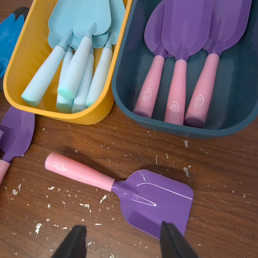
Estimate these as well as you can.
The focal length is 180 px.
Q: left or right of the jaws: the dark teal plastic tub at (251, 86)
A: Right
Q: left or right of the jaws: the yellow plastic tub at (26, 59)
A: Left
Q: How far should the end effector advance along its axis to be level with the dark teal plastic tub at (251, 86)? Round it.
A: 15 centimetres
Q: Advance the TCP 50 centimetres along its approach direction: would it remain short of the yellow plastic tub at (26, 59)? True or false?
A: False
